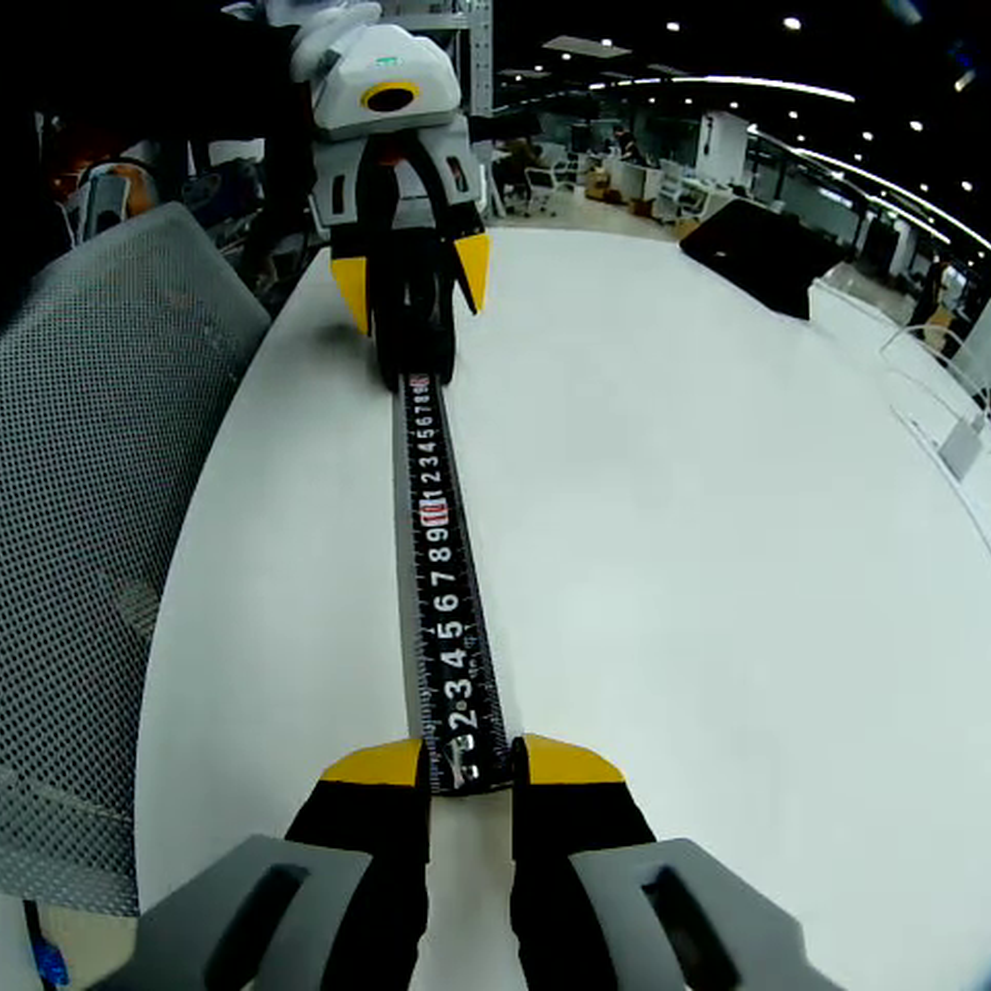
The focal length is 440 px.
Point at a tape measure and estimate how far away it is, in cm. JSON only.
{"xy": [465, 738], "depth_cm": 11.7}
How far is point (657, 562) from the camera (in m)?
0.172
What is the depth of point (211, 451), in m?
0.219
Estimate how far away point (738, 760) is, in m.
0.120
